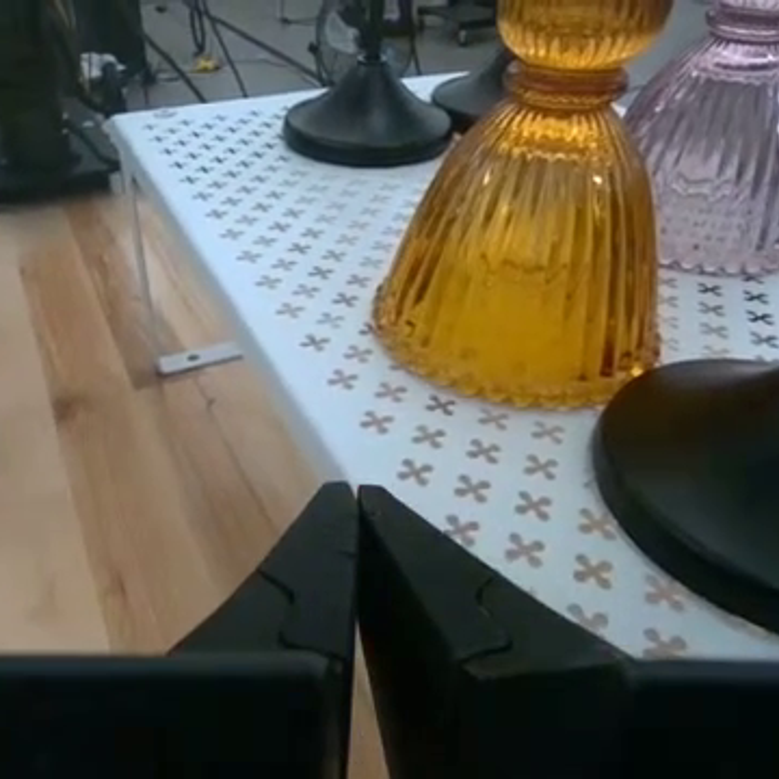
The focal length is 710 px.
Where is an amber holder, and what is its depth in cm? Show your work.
Pixel: (535, 217)
Endpoints: (422, 198), (651, 205)
Apparent size = √((651 - 422)² + (205 - 198)²) = 229 px
Actual size ≈ 4.9 cm
Distance = focal length × actual size / apparent size = 710 × 4.9 / 229 = 15.2 cm
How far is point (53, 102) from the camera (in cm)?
54.9
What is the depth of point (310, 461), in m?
0.150
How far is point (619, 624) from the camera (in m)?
0.108
